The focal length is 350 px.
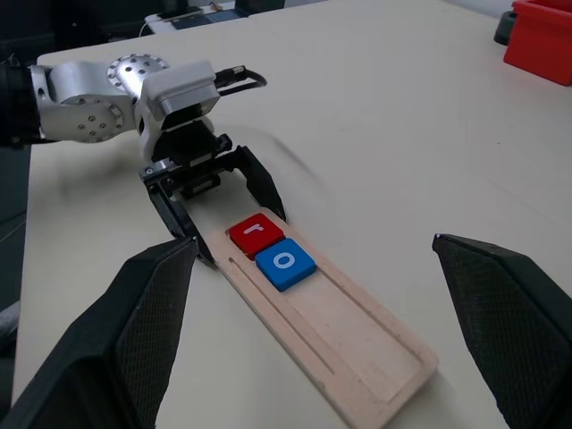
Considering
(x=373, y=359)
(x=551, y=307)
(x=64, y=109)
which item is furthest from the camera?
(x=64, y=109)

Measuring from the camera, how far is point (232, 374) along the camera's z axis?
0.201 metres

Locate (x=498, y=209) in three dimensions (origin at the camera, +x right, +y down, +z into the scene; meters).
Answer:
(0.175, -0.004, 0.282)

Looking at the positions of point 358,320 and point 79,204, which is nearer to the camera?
point 358,320

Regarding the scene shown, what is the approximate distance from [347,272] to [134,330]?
0.194m

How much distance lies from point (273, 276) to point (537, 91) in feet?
1.426

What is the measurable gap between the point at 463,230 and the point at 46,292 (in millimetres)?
310

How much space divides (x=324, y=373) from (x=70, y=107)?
0.269m

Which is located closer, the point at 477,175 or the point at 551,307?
the point at 551,307

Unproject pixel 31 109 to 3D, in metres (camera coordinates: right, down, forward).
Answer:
(-0.198, -0.083, 0.276)

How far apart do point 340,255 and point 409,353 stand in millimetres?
80

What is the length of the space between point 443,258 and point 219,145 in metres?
0.217

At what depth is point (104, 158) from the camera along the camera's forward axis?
1.176ft

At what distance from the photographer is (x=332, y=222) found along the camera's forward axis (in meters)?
0.275

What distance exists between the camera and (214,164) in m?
0.292

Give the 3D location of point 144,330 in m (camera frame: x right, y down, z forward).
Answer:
(-0.026, 0.022, 0.066)

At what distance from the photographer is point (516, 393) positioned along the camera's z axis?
0.068 metres

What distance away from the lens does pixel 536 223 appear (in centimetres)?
27.0

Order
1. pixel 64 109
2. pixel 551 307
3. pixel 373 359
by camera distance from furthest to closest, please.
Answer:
pixel 64 109 > pixel 373 359 > pixel 551 307

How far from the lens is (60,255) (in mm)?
272

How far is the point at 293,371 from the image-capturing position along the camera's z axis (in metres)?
0.199

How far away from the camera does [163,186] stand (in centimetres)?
26.1

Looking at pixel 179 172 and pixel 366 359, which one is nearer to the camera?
pixel 366 359
